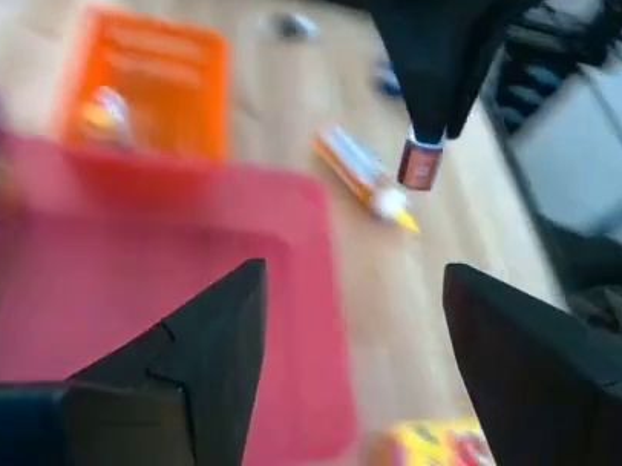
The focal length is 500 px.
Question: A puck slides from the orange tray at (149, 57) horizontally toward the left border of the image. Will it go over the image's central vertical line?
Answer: No.

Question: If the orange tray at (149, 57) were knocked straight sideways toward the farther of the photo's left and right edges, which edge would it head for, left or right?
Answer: Right.

